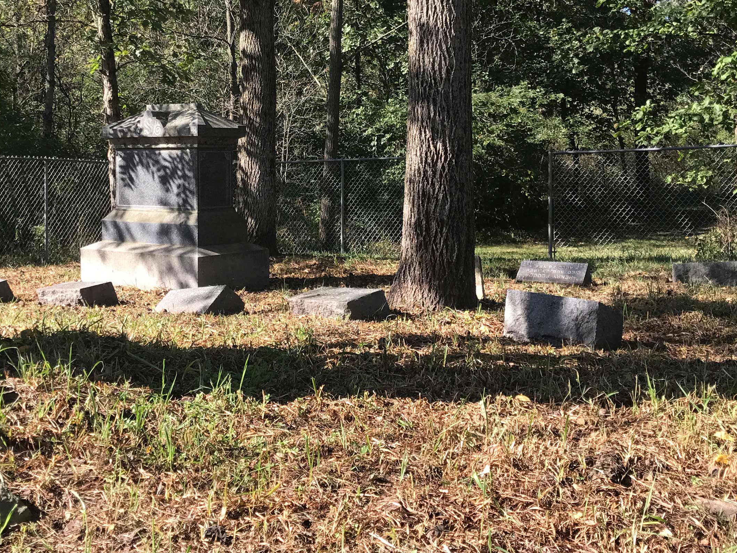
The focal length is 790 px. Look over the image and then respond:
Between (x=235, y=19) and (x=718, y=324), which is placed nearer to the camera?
(x=718, y=324)

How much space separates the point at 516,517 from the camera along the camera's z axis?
10.0 feet

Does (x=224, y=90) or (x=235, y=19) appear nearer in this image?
(x=235, y=19)

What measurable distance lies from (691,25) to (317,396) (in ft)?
42.3

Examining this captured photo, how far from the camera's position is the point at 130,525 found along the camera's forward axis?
2.97 meters

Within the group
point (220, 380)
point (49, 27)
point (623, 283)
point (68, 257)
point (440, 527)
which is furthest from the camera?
point (49, 27)

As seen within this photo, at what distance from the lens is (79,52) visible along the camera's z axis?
76.2 ft

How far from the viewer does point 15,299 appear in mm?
8132

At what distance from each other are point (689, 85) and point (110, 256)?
1811 centimetres

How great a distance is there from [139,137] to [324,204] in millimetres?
6567

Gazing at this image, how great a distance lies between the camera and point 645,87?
72.8ft

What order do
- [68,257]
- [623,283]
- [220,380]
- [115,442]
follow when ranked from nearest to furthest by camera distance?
[115,442], [220,380], [623,283], [68,257]

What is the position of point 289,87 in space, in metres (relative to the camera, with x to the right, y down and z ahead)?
(-1.86, -4.43, 18.56)

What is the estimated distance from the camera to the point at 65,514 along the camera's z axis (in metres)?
3.08

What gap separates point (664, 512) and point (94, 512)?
2230 mm

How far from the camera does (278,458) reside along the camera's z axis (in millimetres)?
3531

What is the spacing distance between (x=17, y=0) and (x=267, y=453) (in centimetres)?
1573

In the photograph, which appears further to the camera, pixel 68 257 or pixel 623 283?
pixel 68 257

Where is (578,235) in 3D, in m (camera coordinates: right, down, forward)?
(5.26, -1.02, 19.92)

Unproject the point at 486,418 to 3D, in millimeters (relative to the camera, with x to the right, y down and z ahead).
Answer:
(601, 723, 4038)

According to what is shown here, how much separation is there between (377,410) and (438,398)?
1.34 ft

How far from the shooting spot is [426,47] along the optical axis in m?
7.27

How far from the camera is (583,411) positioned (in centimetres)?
421
